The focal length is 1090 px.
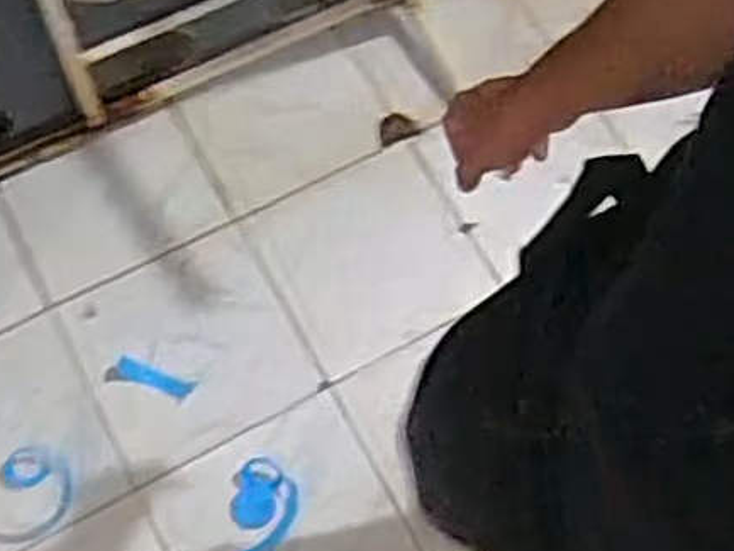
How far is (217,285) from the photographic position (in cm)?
158.7

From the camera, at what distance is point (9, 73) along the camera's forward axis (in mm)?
1434

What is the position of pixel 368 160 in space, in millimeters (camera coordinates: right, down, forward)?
(3, -178, 1684)

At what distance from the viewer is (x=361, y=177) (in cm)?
167.9

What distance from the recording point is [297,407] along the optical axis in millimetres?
1517

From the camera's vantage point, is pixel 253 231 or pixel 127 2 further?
pixel 253 231

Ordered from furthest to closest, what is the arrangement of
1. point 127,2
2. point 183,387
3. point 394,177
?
point 394,177, point 183,387, point 127,2

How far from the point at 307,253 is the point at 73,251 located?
343 millimetres

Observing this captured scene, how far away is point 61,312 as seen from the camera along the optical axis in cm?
154.6

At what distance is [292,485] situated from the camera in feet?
4.828

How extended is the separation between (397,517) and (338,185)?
51.2cm

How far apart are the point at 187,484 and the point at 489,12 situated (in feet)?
2.916

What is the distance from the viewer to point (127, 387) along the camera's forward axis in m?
1.522

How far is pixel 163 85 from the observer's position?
1.624m

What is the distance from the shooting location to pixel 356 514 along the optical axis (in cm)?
146.1

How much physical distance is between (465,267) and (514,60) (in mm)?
389

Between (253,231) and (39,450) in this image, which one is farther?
(253,231)

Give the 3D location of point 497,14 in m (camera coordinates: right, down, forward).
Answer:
(0.215, -0.431, 1.781)

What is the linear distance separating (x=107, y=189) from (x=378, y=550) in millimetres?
670

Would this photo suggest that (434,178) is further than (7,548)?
Yes

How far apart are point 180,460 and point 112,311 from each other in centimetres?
23.8

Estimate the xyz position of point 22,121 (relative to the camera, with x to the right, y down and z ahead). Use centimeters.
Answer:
(-48.7, -21.9, 155.4)

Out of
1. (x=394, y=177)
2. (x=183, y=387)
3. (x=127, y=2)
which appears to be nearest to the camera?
(x=127, y=2)
